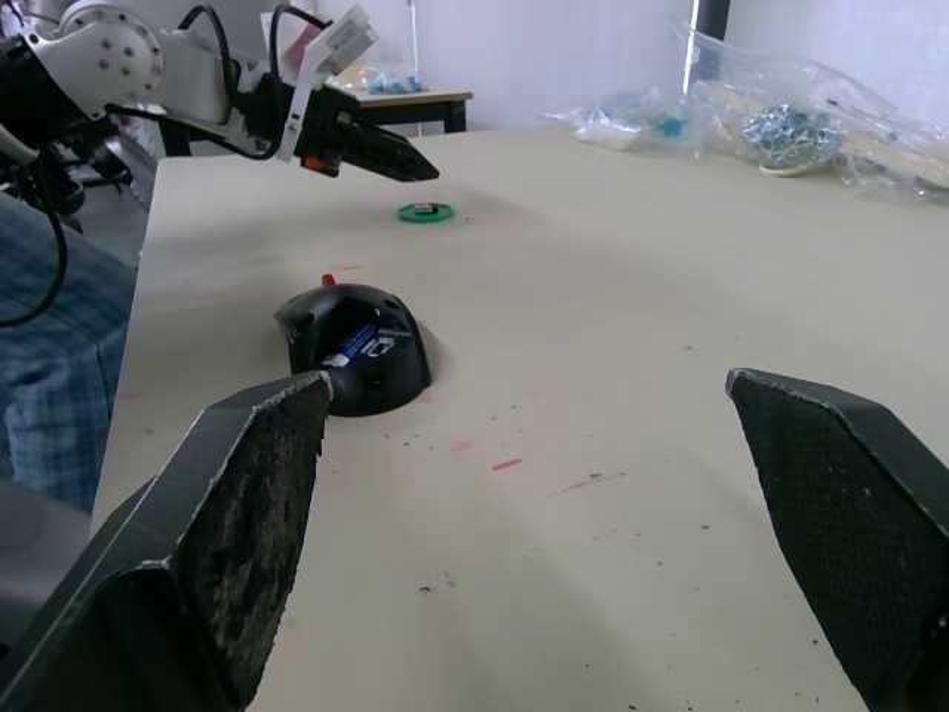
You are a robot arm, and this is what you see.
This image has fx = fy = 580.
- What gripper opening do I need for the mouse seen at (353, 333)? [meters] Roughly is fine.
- around 0.06 m
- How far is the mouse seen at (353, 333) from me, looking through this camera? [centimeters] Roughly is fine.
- around 26 cm
